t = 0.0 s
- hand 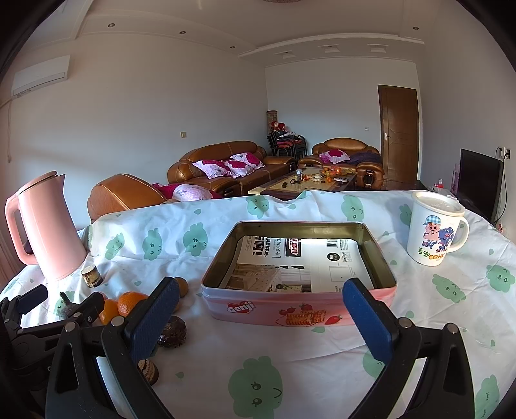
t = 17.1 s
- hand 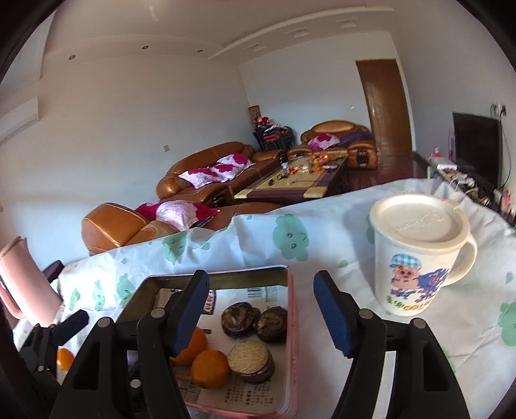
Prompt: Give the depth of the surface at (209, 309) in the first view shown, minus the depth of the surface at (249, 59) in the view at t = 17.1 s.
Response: -3283 mm

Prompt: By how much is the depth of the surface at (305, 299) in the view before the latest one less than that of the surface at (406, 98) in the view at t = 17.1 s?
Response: 2376 mm

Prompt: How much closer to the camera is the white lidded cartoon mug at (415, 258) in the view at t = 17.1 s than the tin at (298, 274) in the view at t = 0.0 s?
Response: 147 mm

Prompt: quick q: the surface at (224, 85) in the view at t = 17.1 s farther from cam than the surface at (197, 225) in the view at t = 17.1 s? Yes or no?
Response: yes

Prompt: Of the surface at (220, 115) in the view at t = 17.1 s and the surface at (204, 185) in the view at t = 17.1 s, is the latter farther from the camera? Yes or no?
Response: no

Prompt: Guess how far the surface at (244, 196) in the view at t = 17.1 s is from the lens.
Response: 1666 mm

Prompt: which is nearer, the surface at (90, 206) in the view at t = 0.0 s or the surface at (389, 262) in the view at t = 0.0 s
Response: the surface at (389, 262) in the view at t = 0.0 s

